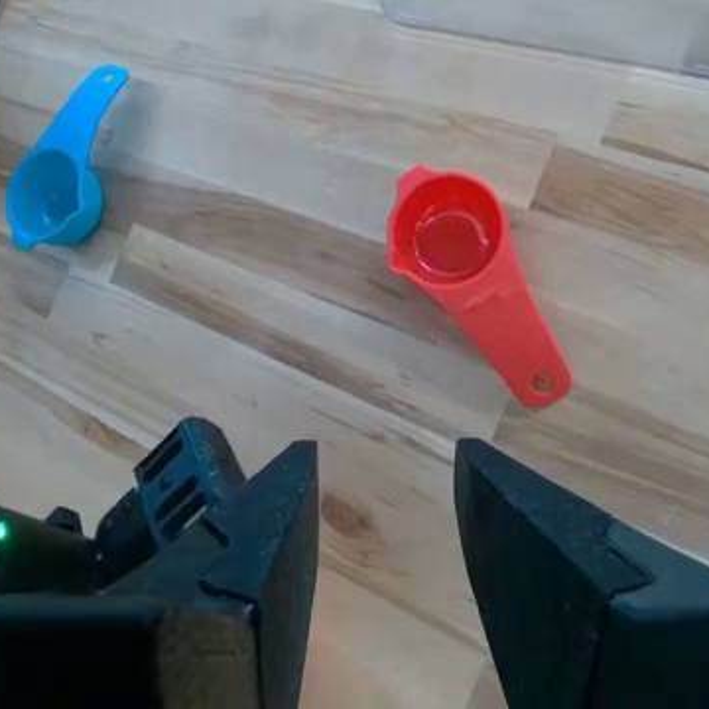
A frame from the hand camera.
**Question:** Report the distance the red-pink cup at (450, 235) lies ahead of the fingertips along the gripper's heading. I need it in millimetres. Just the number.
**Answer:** 255

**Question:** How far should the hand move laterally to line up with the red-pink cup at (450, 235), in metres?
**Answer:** right 0.053

